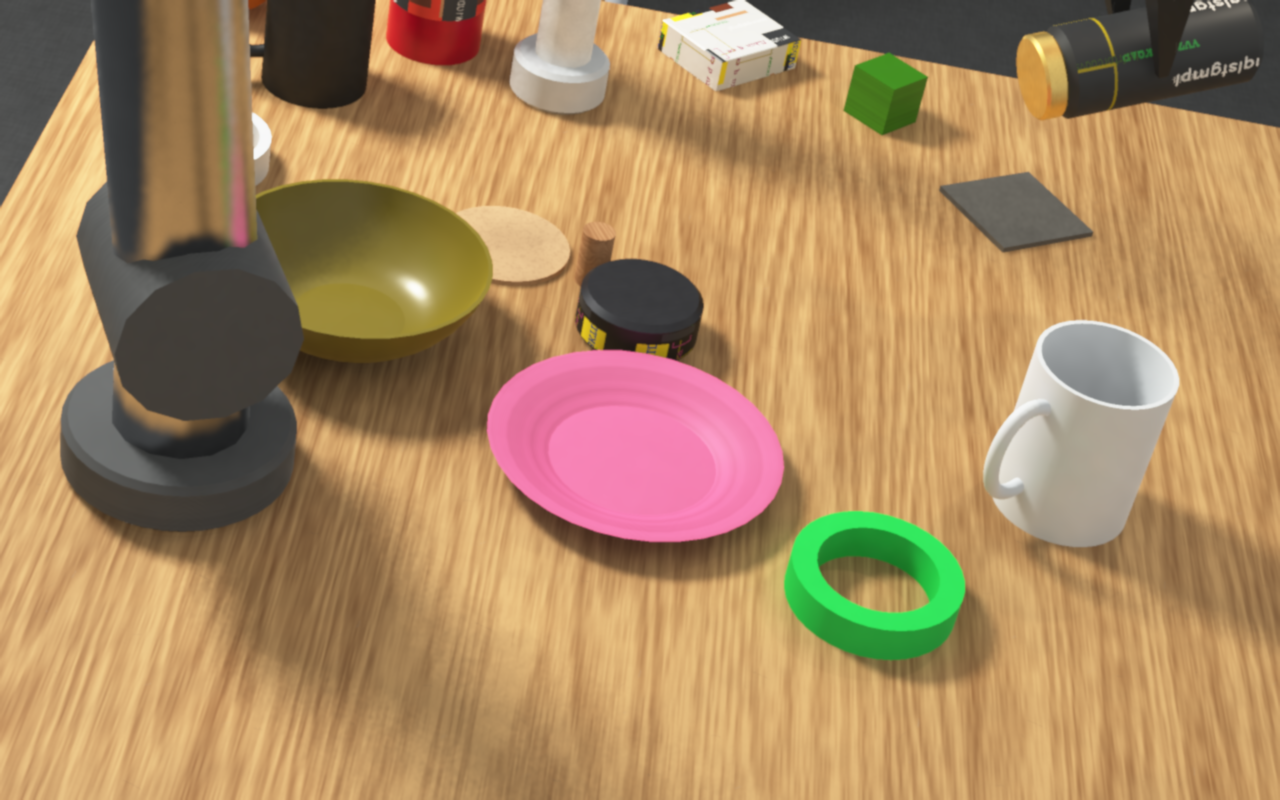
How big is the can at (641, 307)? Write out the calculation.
Physical size ≈ 8.4 cm
Edges: (578, 299), (701, 315)
Size in pixels = sqrt((701 - 578)^2 + (315 - 299)^2) = 124 px
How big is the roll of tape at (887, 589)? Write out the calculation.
Physical size ≈ 10.5 cm
Edges: (790, 557), (957, 613)
Size in pixels = sqrt((957 - 790)^2 + (613 - 557)^2) = 176 px
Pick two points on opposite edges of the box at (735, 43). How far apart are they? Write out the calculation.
Physical size ≈ 9.9 cm
Edges: (673, 60), (785, 30)
Size in pixels = sqrt((785 - 673)^2 + (60 - 30)^2) = 116 px
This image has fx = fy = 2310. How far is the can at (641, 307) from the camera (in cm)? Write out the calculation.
Depth = focal length * physical size / size in pixels = 2310 * 8.4 / 124 = 156.5 cm
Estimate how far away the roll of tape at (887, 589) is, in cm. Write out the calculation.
Depth = focal length * physical size / size in pixels = 2310 * 10.5 / 176 = 137.8 cm
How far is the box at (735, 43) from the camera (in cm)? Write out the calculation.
Depth = focal length * physical size / size in pixels = 2310 * 9.9 / 116 = 197.1 cm
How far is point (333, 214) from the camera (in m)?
1.587
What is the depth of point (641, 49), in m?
1.911
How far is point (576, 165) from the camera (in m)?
1.752
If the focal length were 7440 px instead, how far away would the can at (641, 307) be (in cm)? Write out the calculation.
Depth = focal length * physical size / size in pixels = 7440 * 8.4 / 124 = 504.0 cm
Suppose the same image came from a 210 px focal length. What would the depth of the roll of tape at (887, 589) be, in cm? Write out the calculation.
Depth = focal length * physical size / size in pixels = 210 * 10.5 / 176 = 12.5 cm
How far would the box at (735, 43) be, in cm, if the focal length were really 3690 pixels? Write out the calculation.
Depth = focal length * physical size / size in pixels = 3690 * 9.9 / 116 = 314.9 cm
